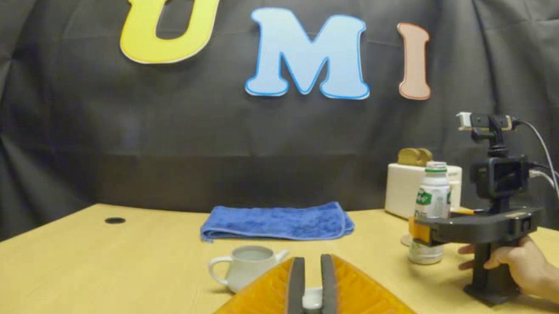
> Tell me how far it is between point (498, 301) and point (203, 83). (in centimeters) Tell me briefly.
Approximately 86.9 centimeters.
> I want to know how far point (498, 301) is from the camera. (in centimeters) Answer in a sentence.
It's roughly 22.5 centimeters from the lens.
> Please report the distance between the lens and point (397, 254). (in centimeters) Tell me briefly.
47.8 centimeters from the camera.
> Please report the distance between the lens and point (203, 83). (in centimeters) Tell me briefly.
Depth: 74.5 centimeters.
